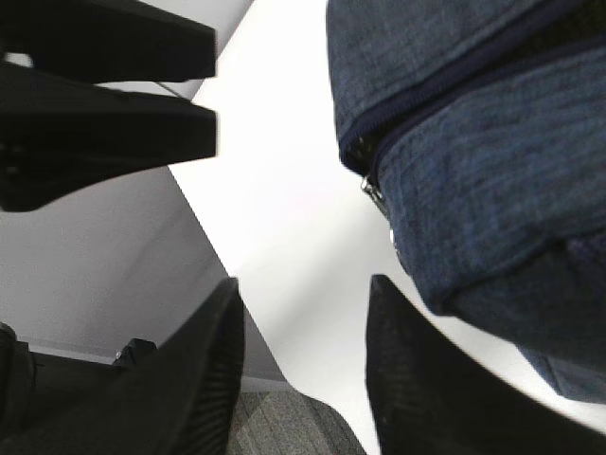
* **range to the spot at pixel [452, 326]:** 0.274 m.
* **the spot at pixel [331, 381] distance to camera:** 0.322 m.
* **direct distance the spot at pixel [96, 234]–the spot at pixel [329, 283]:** 0.424 m.
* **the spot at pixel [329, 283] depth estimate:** 0.351 m.
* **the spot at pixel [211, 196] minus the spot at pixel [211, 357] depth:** 0.429 m.
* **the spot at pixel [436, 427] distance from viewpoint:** 0.062 m.
